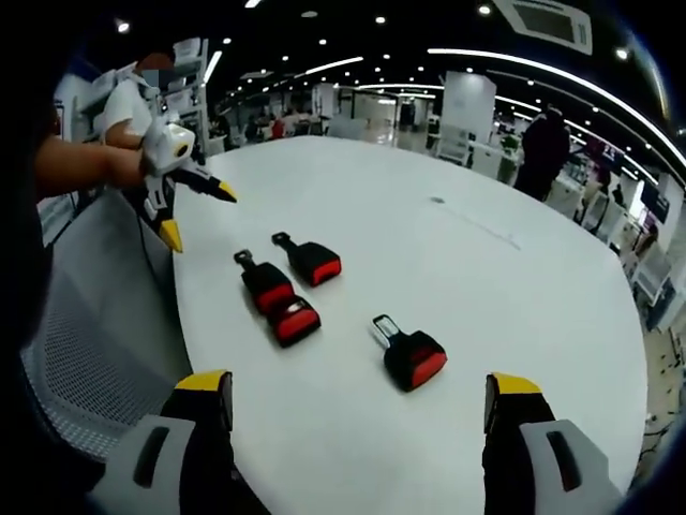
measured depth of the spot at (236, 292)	0.294 m
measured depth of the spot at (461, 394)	0.188 m
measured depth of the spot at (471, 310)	0.276 m
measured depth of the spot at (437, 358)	0.195 m
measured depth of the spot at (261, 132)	4.343 m
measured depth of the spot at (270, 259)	0.354 m
